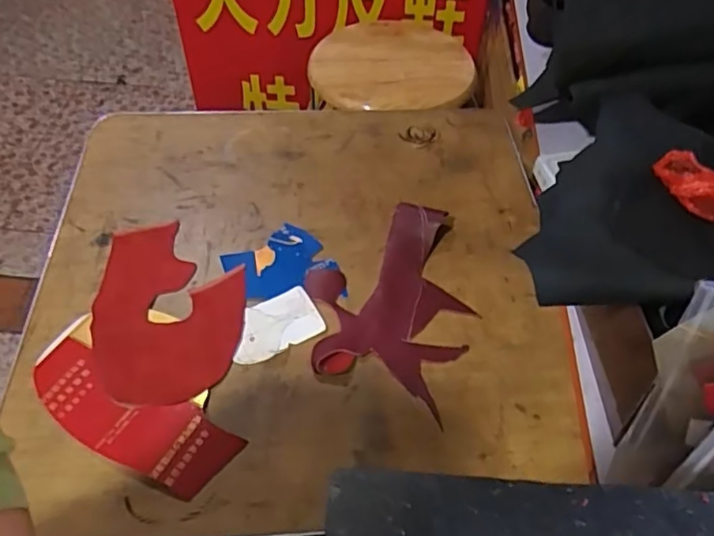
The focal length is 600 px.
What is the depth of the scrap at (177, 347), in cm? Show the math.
Edge pixels: (172, 222), (172, 405)
Physical size ≈ 20.1 cm
Size in pixels = 405 - 222 = 183 px
Depth = focal length · physical size / size in pixels = 600 · 20.1 / 183 = 65.9 cm
